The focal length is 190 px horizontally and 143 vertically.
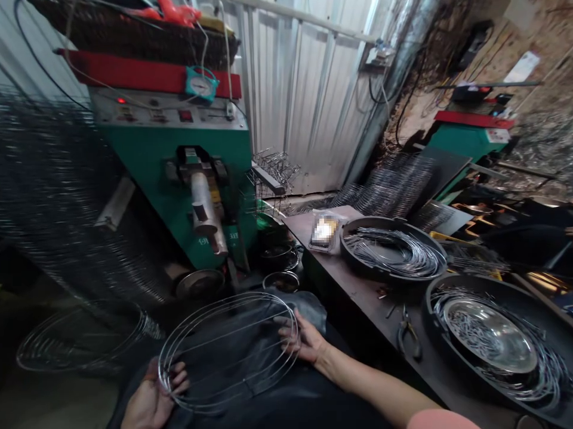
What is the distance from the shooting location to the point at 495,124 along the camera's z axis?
1092 millimetres

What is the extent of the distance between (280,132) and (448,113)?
3.714 ft

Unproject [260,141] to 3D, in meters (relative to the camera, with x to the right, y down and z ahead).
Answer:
(-0.154, -0.608, 1.230)

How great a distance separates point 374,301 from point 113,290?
0.94 meters

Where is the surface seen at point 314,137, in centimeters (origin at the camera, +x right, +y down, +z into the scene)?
(20.7, -72.8, 134.7)

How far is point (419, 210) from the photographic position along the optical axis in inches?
59.91

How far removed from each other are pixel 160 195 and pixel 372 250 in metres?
0.79

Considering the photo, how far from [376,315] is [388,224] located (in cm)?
48.3

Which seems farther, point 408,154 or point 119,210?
point 408,154

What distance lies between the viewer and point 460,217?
1.37 meters

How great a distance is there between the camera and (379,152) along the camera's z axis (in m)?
2.02

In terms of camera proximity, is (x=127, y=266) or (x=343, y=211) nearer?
(x=127, y=266)

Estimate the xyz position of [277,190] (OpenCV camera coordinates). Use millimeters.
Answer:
(-21, -86, 528)

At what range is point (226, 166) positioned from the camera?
646 millimetres

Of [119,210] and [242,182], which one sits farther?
[242,182]

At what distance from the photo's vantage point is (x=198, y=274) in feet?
3.64

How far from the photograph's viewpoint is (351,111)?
4.201ft

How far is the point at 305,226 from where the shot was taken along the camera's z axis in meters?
0.83

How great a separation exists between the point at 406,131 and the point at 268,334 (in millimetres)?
2506

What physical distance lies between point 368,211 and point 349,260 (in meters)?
0.70

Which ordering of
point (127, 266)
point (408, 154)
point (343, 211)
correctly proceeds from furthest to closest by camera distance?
point (408, 154) → point (343, 211) → point (127, 266)

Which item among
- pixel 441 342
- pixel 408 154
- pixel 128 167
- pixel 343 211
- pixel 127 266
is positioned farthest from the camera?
pixel 408 154

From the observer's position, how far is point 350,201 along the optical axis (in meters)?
1.35
